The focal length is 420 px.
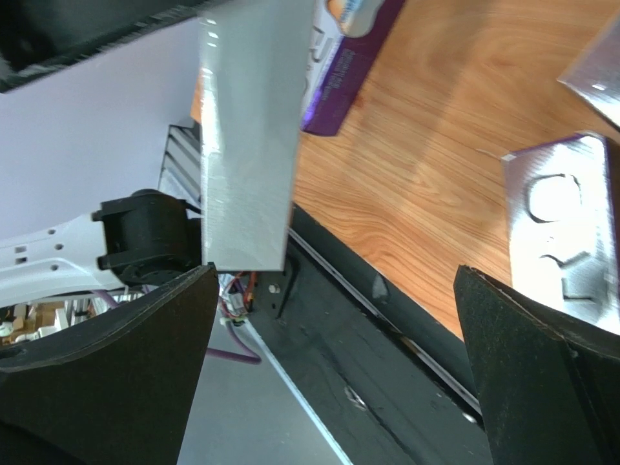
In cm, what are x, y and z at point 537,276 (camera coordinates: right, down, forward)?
(11.2, 2.1, 19.7)

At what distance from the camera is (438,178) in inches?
11.39

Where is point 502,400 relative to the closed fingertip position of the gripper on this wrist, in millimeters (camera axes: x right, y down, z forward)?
(41, 27, -46)

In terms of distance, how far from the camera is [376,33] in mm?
318

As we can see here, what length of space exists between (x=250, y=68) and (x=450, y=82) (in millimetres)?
173

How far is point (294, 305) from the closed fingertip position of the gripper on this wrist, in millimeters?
276

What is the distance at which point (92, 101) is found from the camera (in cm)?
61.9

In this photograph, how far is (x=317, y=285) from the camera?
0.395m

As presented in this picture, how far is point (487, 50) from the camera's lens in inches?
10.17

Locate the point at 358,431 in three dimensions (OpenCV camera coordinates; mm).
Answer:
(41, 165, 342)

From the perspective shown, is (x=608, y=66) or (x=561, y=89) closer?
(x=608, y=66)

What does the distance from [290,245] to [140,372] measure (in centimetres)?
33.3

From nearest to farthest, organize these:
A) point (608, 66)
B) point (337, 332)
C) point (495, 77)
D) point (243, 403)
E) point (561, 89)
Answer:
point (608, 66) → point (561, 89) → point (495, 77) → point (337, 332) → point (243, 403)

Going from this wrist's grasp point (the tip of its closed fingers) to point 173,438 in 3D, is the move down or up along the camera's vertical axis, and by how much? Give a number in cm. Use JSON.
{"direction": "down", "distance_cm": 3.9}

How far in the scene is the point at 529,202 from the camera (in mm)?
199

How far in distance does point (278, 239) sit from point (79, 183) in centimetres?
59.4

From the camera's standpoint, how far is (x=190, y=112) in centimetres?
64.8

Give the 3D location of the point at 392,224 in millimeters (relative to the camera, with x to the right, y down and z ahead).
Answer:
(65, -6, 322)

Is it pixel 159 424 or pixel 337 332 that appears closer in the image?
pixel 159 424

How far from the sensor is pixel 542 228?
0.638ft

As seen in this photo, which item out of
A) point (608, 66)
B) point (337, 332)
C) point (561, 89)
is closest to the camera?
point (608, 66)

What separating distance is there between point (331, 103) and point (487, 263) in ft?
0.594

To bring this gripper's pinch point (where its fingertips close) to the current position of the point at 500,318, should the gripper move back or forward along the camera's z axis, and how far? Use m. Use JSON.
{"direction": "back", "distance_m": 0.045}

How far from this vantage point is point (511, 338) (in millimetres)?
98

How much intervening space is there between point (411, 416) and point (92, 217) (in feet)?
1.066

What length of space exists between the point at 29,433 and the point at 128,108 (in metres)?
0.664

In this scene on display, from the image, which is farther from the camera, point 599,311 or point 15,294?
point 15,294
